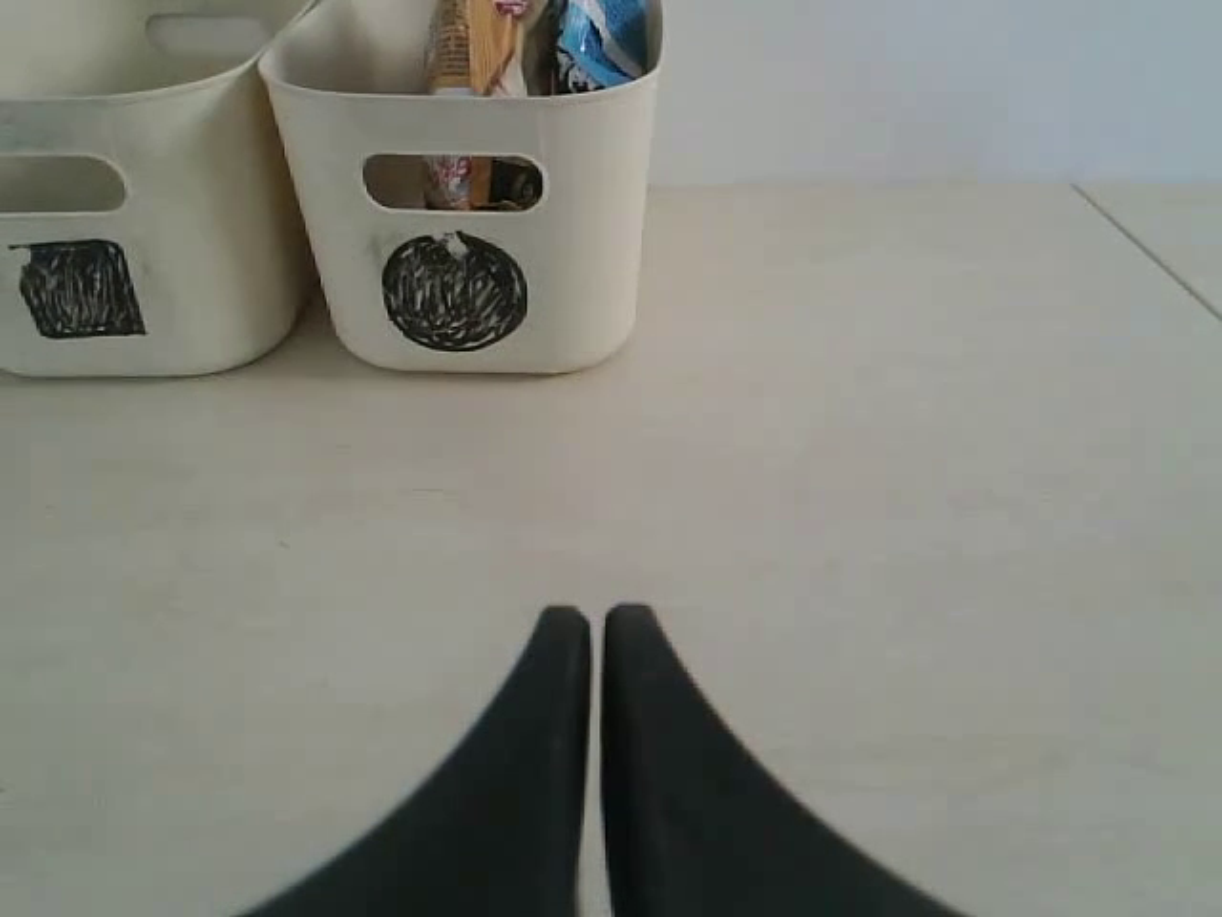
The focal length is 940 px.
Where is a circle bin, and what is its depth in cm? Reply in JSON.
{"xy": [583, 228], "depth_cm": 42.2}
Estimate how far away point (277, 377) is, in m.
0.476
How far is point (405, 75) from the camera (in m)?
0.600
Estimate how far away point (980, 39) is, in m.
0.621
